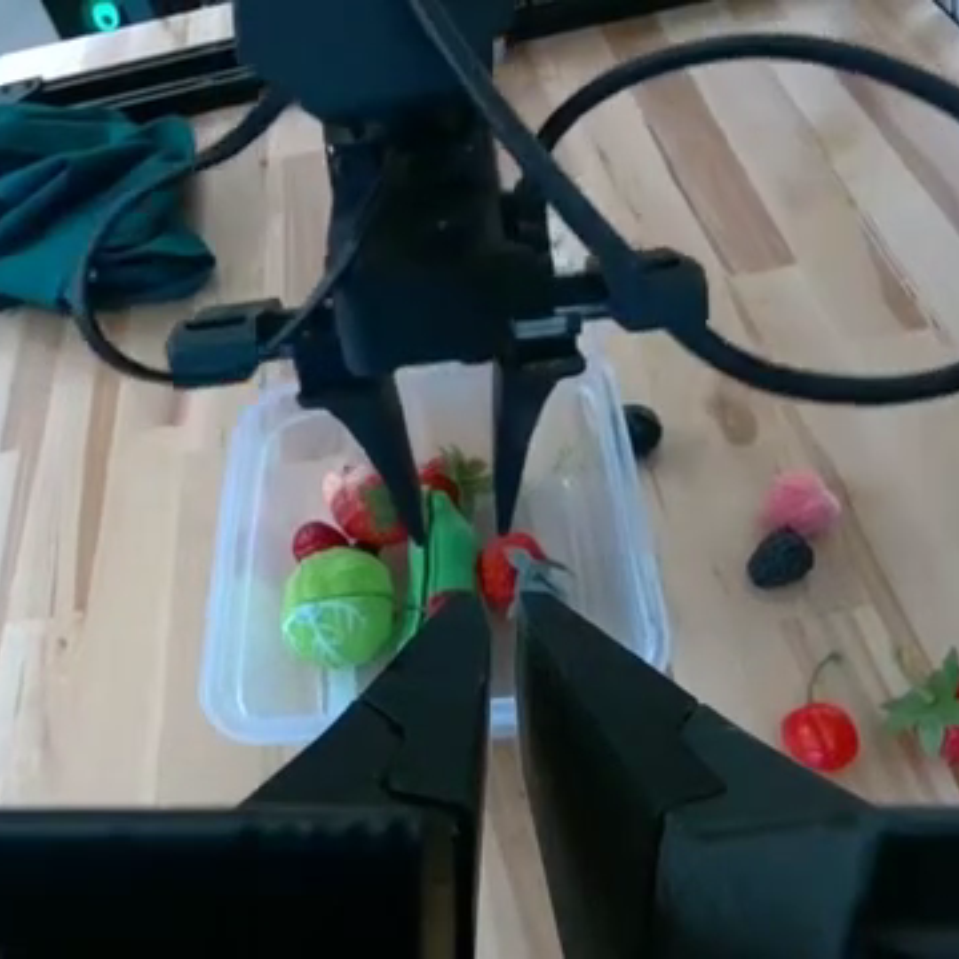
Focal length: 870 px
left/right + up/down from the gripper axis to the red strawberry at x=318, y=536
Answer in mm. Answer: To line the gripper up with the red strawberry at x=318, y=536 in its own frame, it should move 67 millimetres to the left and 107 millimetres down.
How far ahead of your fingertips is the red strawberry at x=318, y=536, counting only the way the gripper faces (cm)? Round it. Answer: Along the gripper's pointing direction, the red strawberry at x=318, y=536 lies ahead of the fingertips by 28 centimetres.
